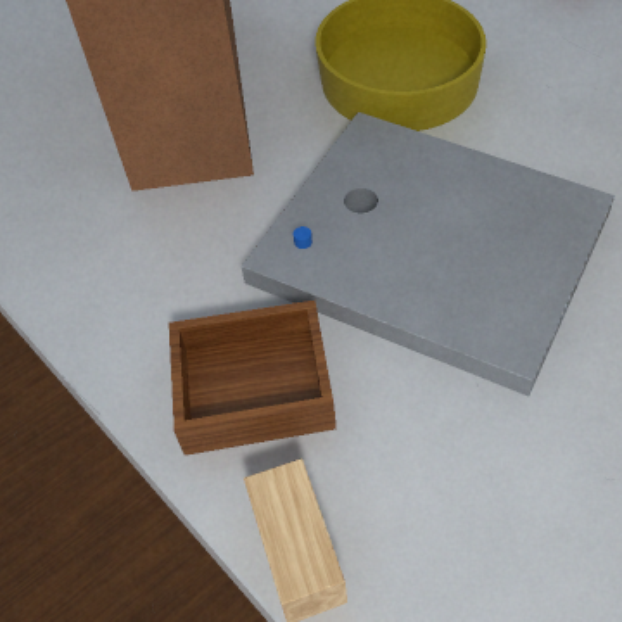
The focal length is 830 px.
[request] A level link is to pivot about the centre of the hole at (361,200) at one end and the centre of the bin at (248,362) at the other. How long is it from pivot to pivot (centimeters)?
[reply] 14
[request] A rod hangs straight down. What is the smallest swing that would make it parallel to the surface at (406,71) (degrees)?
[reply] 90
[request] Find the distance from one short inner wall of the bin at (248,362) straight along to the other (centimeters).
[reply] 7
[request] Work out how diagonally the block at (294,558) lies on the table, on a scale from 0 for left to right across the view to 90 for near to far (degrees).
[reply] 72
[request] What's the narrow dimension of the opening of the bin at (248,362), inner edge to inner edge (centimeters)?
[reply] 6
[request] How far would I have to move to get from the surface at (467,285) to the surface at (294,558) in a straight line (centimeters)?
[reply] 20
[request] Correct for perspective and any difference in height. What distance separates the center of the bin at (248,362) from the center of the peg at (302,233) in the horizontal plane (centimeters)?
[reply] 10
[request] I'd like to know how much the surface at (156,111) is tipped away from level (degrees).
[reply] 90
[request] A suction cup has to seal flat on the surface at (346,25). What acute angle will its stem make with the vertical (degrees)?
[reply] 86
